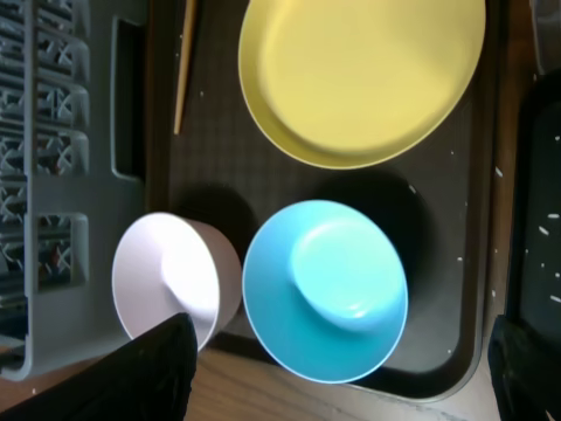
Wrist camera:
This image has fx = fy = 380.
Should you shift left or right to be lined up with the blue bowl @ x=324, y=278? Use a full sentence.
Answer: In this image, the blue bowl @ x=324, y=278 sits on the gripper's left.
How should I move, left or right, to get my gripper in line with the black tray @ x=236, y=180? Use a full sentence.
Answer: With the gripper as reference, the black tray @ x=236, y=180 sits to the left.
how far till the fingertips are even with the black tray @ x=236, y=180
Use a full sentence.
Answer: The axial distance from the jaws to the black tray @ x=236, y=180 is 240 mm.
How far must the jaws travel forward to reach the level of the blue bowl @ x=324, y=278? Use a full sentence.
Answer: Measured along the approach axis, the fingertips are short of the blue bowl @ x=324, y=278 by 175 mm.
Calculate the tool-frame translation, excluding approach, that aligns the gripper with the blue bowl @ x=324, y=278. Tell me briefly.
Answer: Move the gripper 12 mm left and 102 mm down.
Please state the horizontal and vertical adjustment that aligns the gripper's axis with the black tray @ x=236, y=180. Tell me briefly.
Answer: Move the gripper 90 mm left and 44 mm down.
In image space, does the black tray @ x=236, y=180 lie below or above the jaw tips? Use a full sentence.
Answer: The black tray @ x=236, y=180 appears above the jaw tips in the picture.
